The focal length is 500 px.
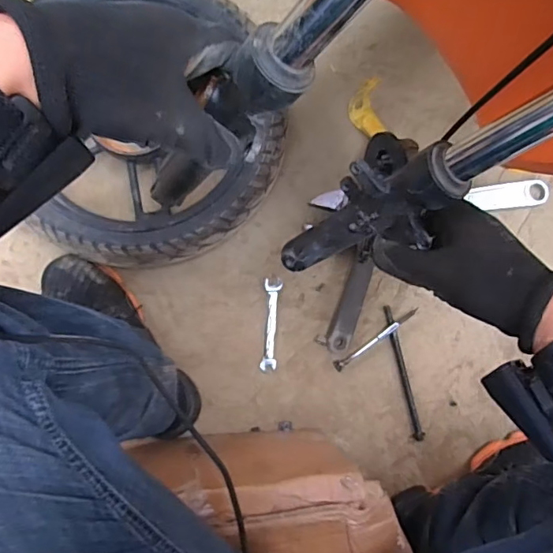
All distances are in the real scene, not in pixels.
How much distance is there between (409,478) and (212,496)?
1.093 ft

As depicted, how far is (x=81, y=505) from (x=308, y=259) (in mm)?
263

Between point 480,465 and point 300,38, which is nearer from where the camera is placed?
point 300,38

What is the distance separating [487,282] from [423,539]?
16.11 inches

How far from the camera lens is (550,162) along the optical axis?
0.371m

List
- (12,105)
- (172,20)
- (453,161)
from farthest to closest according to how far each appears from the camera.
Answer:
(453,161) > (172,20) > (12,105)

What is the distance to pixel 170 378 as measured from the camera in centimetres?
57.5

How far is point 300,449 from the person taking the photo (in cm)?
58.7

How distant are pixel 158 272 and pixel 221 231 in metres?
0.115

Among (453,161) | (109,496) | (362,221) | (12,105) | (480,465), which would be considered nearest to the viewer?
(12,105)

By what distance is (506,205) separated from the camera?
700 mm

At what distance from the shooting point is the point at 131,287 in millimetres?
687

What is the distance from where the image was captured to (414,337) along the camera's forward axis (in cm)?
68.9

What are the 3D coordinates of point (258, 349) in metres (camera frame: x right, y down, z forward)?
(-0.024, 0.101, 0.690)

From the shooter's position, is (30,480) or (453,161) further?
(453,161)

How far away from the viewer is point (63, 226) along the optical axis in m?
0.632

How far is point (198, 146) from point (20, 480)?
19.6cm

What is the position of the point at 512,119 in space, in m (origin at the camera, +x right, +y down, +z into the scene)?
(0.147, -0.098, 0.305)

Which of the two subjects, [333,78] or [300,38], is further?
[333,78]

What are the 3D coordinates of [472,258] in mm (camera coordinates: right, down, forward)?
(132, -12, 331)

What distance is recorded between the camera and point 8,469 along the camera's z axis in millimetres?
253

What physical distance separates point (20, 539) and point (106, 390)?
0.193m

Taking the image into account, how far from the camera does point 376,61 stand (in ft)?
2.392
